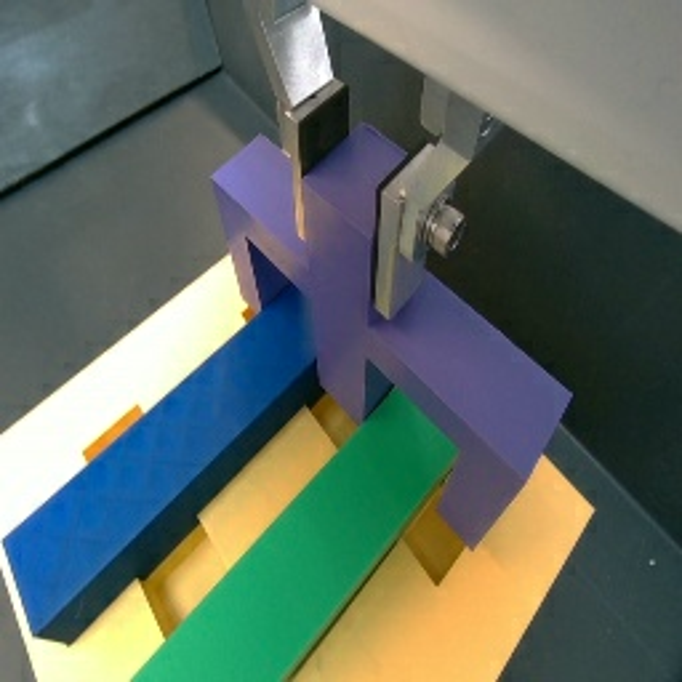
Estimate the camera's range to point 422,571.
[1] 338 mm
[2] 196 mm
2
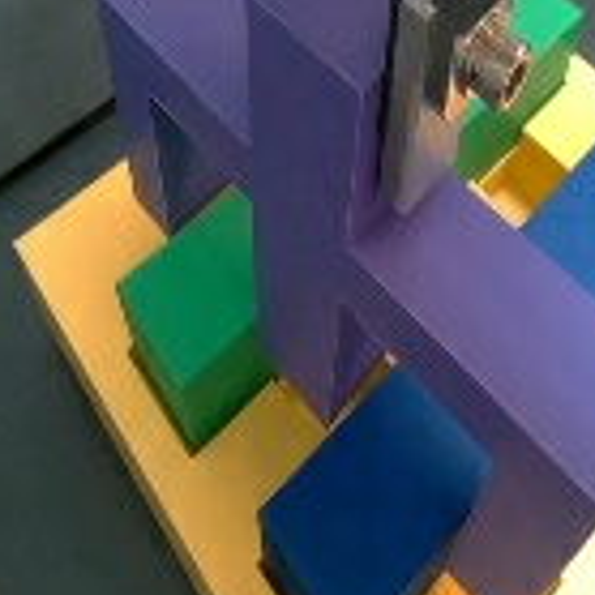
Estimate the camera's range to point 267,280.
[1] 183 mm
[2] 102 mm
1
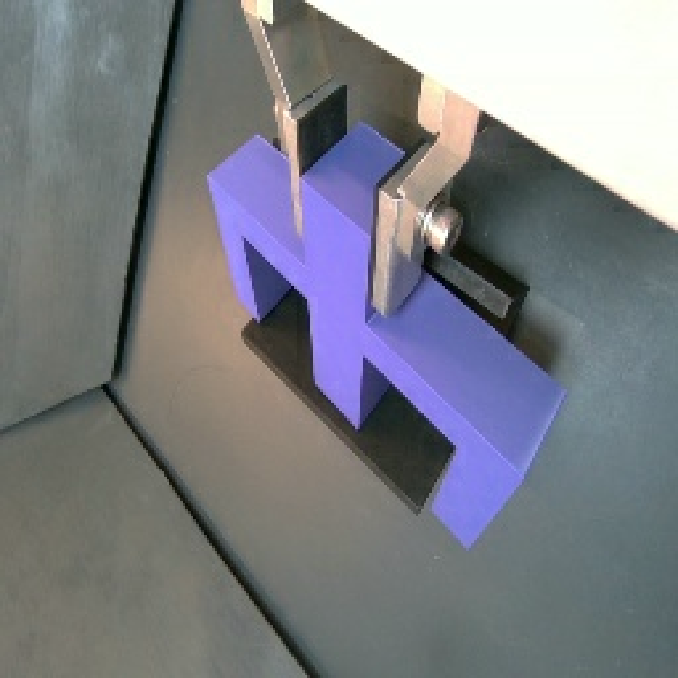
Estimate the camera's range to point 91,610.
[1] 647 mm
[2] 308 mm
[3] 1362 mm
2
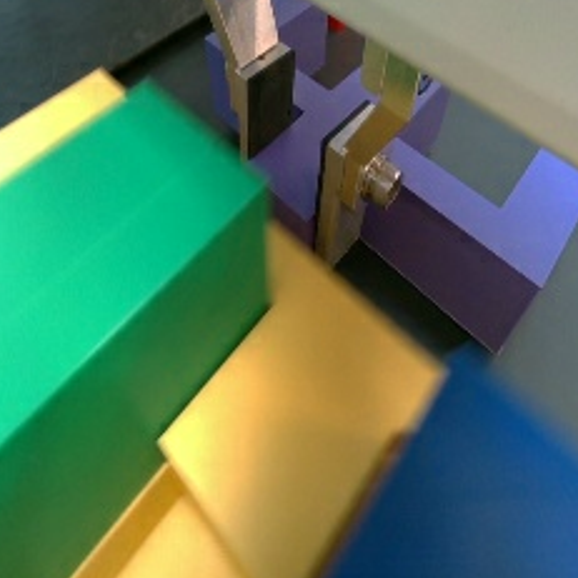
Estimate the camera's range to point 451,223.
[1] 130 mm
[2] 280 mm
1
